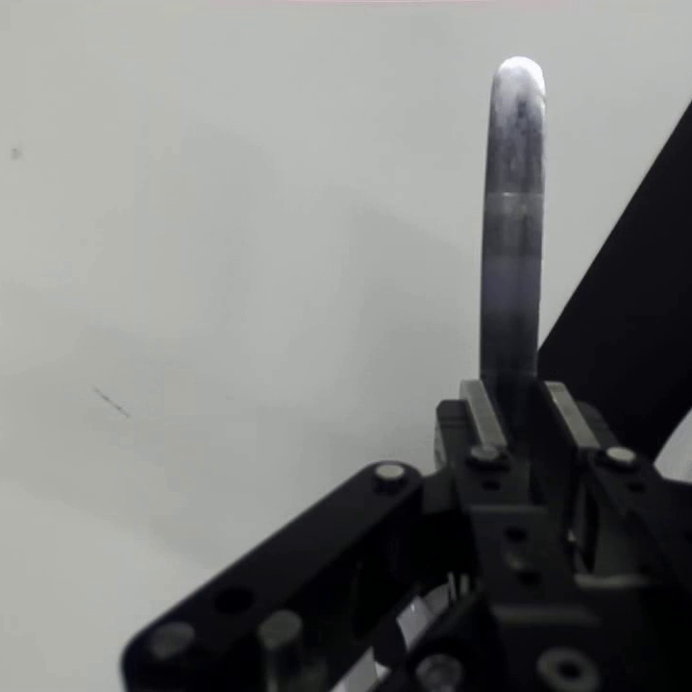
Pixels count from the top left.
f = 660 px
How wide is the silver knife, so I know how far to open the claw? Answer in centimetres. -> Roughly 1.5 cm.
How far away from the viewer does the silver knife sit? Answer in centimetres. -> Roughly 16.3 cm.
